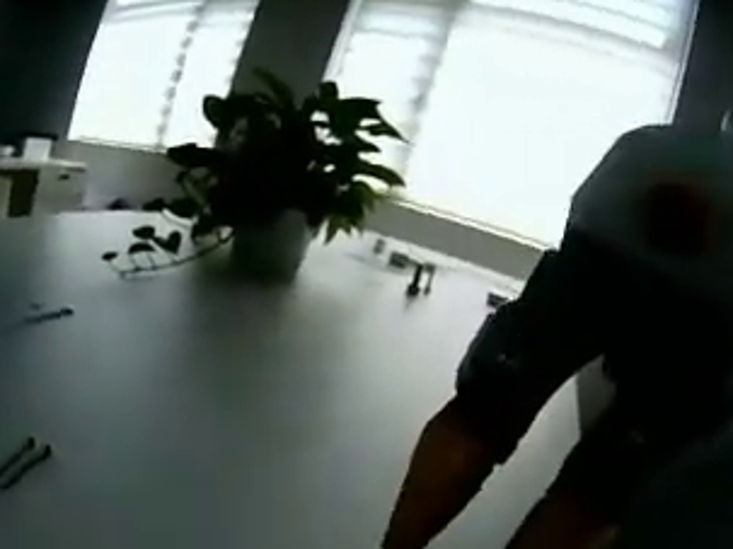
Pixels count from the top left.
**How far is the spot at (351, 327) from me, looking through this camera?**
0.71 m

**How far is the spot at (20, 110) from me, looking through this camera?**
3.89 m

**How far is the spot at (417, 10) from me, looking through this camera?**
2.44 m

**How far is the spot at (514, 22) from me, looking through this camera?**
2.26 m

**How far is the spot at (637, 245) from me, looking through this camera?**
0.15 m

